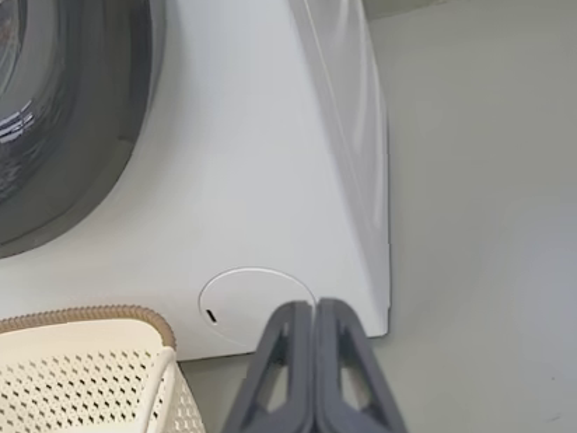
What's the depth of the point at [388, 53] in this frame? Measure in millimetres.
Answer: Roughly 1069 millimetres.
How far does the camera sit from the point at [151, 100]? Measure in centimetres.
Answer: Estimated at 44 centimetres.
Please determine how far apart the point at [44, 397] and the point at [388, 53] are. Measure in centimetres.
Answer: Just about 71 centimetres.
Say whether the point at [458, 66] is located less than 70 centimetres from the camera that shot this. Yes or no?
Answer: No.
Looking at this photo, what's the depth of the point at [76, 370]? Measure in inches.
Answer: About 25 inches from the camera.
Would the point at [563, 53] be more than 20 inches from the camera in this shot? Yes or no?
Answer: Yes.
